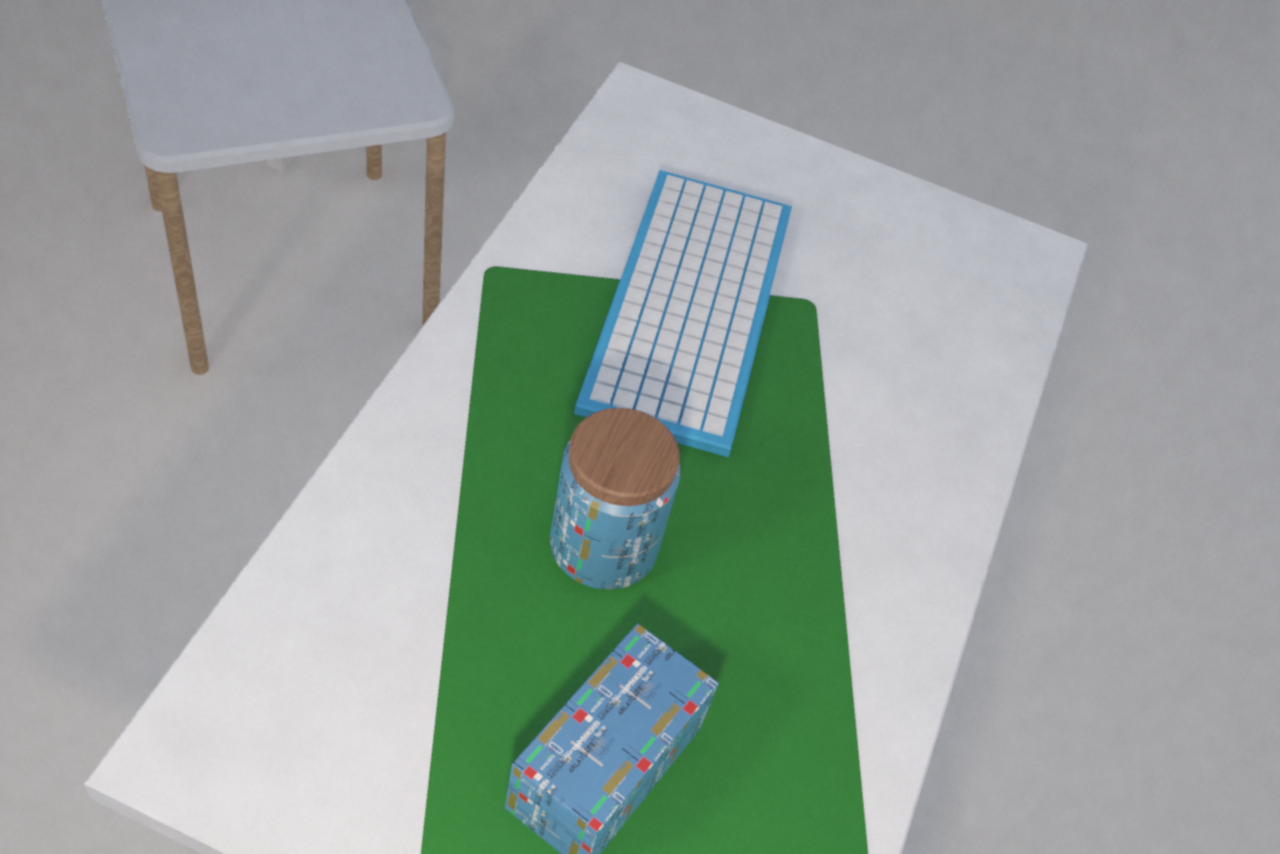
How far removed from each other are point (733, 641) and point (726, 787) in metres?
0.11

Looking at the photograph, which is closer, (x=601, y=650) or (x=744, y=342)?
(x=601, y=650)

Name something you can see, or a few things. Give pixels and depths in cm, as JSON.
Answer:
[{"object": "jar", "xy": [614, 497], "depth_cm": 91.9}]

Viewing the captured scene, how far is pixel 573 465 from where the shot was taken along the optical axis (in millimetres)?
928

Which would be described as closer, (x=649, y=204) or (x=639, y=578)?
(x=639, y=578)

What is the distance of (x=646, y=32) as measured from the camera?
9.470 ft

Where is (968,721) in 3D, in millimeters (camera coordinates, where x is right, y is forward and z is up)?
(482, 1998, -432)

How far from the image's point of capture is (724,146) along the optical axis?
4.394ft

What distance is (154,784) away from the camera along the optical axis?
879 millimetres

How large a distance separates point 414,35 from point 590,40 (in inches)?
33.78

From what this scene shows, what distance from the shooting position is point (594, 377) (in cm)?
111.8

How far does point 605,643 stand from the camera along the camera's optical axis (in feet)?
3.24

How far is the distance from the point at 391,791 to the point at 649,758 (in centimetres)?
17.7

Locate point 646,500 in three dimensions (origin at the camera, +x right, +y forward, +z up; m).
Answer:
(0.004, 0.927, -0.050)

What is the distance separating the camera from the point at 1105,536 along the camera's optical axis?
2.24 m

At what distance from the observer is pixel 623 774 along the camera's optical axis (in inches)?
33.47

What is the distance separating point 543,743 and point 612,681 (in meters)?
0.06
